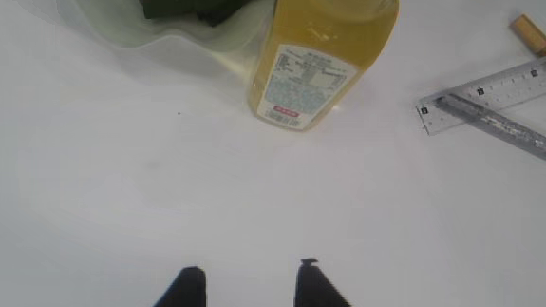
[request] Approach-axis distance from fingertips to the ruler at pixel column 519, row 84, please. Report lengths in millimetres. Tell me briefly.
[reply] About 285 millimeters.
[request] Lateral shift needed to align the end effector with the ruler at pixel column 519, row 84? Report lengths in millimetres. Reply in plain English.
[reply] Roughly 221 millimeters to the right for the ruler at pixel column 519, row 84.
[request] How far sideways must you move the gripper to be aligned with the bottle at pixel column 335, row 11? Report lengths in millimetres. Answer in a sentence.
[reply] My estimate is 39 millimeters to the right.
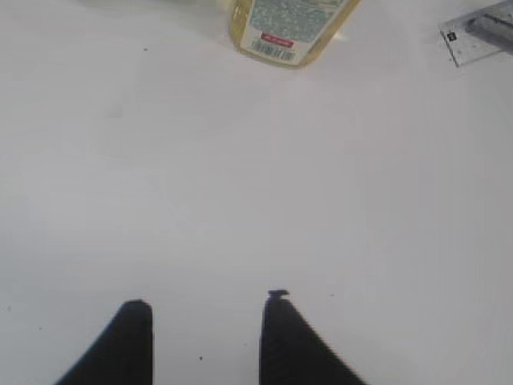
[request] Approach-axis distance from fingertips to the ruler at pixel column 467, row 49, please. Report lengths in millimetres. Tell me briefly.
[reply] About 267 millimeters.
[request] Lateral shift needed to align the end effector with the ruler at pixel column 467, row 49? Report lengths in millimetres. Reply in plain English.
[reply] Roughly 165 millimeters to the right for the ruler at pixel column 467, row 49.
